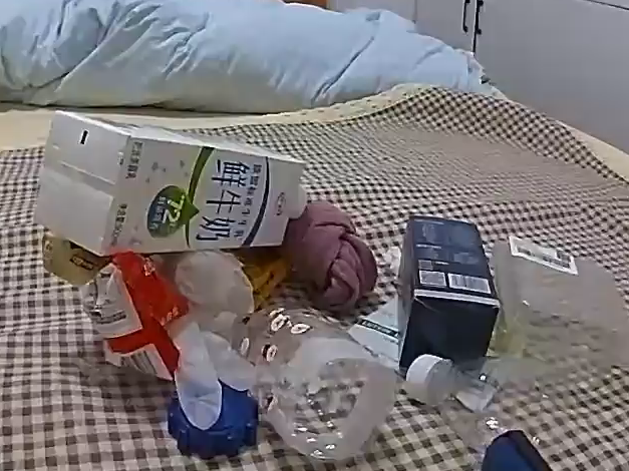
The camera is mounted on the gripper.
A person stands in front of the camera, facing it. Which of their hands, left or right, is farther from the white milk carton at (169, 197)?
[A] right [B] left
B
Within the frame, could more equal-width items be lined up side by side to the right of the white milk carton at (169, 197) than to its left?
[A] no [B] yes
B
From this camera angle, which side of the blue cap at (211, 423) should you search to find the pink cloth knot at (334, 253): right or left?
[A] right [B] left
A
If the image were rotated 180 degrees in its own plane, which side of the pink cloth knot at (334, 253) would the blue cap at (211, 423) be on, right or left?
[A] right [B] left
A
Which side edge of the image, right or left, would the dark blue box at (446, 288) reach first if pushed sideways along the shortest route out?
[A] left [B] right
B
